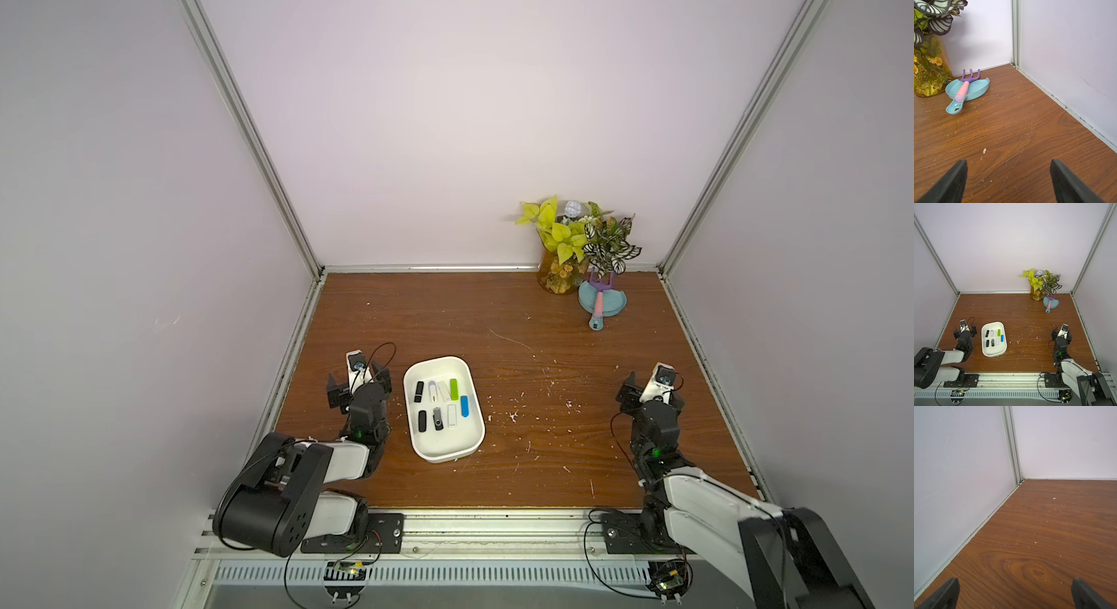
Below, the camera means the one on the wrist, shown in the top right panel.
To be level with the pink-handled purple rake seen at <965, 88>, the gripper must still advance 29.2 centimeters.
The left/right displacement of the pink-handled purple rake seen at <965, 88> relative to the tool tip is 13.0 centimeters left.
